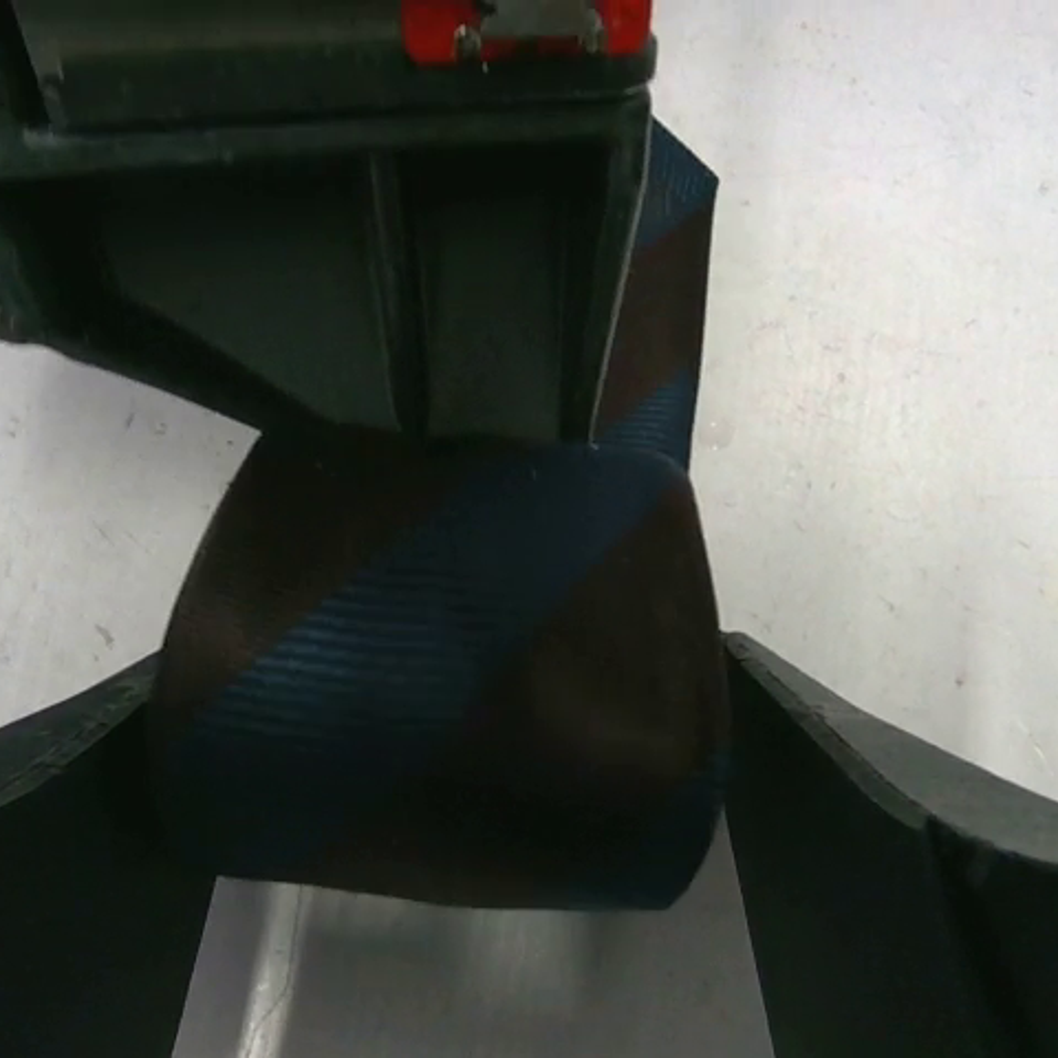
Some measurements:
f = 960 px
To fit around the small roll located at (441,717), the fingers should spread 5.7 centimeters.
